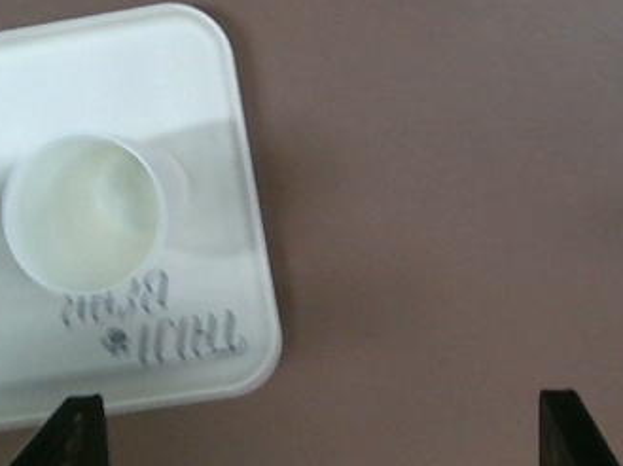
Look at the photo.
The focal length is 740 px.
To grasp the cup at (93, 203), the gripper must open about 9 centimeters.
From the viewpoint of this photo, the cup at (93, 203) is 42 centimeters away.
